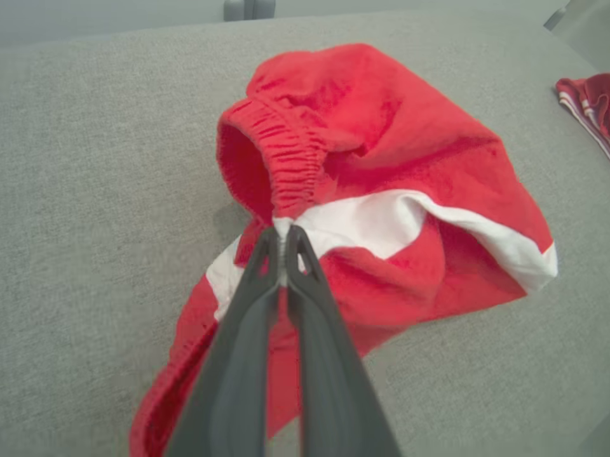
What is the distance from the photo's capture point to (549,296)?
0.875 feet

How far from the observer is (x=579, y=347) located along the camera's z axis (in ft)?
0.861

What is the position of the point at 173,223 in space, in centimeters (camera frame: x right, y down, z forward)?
(-8.7, -0.4, 19.7)

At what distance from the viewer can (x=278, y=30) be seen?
0.332 meters

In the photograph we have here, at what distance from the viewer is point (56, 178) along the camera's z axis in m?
0.188

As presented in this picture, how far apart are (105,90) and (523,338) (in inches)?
14.93

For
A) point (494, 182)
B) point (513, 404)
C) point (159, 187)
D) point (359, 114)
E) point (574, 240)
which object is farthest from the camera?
point (574, 240)

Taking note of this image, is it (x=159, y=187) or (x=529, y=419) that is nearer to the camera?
(x=159, y=187)

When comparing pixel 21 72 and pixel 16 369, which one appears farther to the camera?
pixel 21 72

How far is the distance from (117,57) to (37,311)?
22.5cm

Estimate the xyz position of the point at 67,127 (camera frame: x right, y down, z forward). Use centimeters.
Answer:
(-17.5, -7.5, 20.6)

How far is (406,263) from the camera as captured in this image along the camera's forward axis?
14.8 centimetres

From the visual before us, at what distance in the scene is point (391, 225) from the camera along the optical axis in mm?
146

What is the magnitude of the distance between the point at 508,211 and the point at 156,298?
0.195m

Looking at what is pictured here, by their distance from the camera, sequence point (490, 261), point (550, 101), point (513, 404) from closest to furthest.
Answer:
point (490, 261) < point (513, 404) < point (550, 101)

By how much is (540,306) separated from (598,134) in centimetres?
26.8

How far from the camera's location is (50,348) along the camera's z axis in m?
0.152

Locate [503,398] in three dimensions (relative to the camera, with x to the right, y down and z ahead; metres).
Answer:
(0.137, 0.118, 0.225)

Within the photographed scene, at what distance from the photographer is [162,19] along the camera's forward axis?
0.517m

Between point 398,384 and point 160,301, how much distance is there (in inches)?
6.14

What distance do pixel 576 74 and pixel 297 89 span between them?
0.552m

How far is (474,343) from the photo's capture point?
0.229 metres
